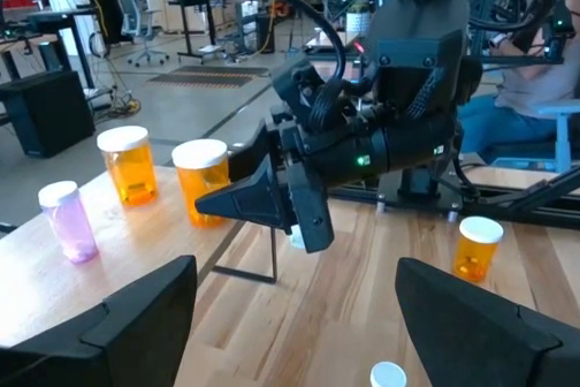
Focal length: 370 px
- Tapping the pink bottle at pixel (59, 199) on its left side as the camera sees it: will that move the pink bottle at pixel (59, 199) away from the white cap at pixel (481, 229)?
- No
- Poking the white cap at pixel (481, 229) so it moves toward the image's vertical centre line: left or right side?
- Right
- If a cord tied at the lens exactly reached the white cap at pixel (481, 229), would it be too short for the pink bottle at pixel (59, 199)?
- No
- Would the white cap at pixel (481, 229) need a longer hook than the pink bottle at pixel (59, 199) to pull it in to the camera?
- Yes
